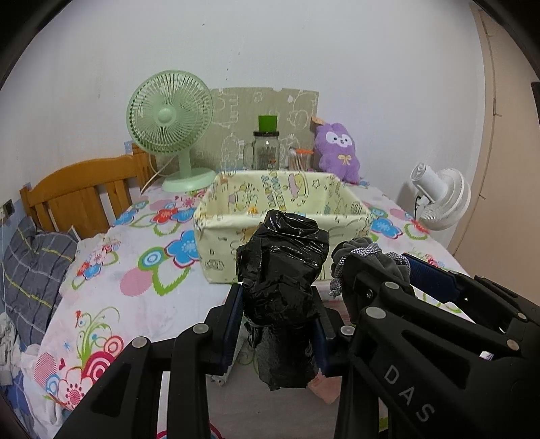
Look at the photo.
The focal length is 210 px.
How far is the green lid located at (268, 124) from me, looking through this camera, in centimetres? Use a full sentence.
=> The green lid located at (268, 124) sits 49.7 cm from the camera.
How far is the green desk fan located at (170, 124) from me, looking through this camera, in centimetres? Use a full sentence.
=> The green desk fan located at (170, 124) sits 37.5 cm from the camera.
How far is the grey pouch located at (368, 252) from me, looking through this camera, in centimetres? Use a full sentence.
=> The grey pouch located at (368, 252) sits 11.8 cm from the camera.
